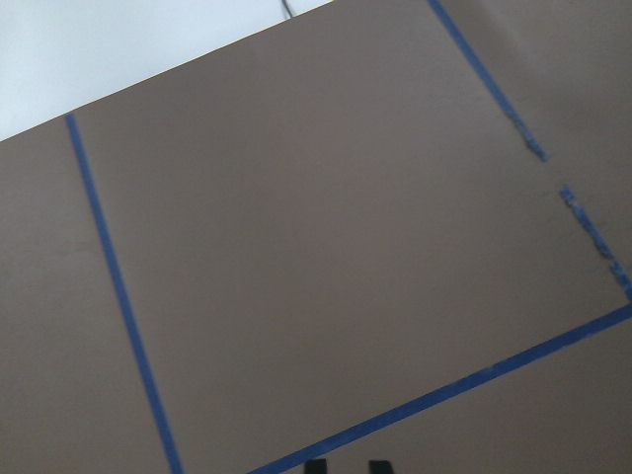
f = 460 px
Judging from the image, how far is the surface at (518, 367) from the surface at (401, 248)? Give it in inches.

5.4

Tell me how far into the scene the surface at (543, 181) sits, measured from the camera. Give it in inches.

16.4

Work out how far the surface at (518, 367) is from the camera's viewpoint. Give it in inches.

14.8

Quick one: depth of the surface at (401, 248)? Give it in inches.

16.3

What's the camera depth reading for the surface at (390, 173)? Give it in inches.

17.1

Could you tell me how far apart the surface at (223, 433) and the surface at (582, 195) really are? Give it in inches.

14.8

